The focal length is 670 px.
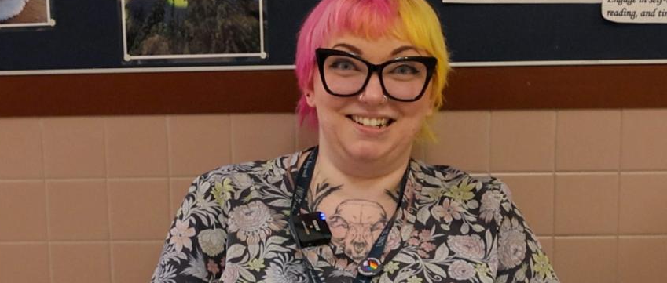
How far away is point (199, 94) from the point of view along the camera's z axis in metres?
1.51

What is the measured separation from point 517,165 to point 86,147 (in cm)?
100

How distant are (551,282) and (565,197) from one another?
1.11 ft

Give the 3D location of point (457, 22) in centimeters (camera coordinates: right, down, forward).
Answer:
(28, -27, 149)

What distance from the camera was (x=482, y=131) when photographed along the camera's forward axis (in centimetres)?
154

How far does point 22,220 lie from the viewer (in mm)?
1572

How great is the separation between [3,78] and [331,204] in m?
0.83

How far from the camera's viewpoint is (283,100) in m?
1.52

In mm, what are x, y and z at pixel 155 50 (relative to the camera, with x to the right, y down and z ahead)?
(-401, -206, 1499)

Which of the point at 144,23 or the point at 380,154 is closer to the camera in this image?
the point at 380,154

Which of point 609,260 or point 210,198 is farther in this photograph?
point 609,260

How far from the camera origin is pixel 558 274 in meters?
1.58

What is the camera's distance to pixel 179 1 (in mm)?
1483

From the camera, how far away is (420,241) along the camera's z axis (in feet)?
4.07

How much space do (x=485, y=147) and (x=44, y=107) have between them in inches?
40.1

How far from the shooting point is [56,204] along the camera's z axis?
5.13ft

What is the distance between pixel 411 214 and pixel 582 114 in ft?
1.75

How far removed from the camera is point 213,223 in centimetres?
125

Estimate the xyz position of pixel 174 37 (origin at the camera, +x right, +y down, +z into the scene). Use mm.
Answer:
(-357, -235, 1493)

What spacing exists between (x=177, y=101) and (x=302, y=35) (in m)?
0.39
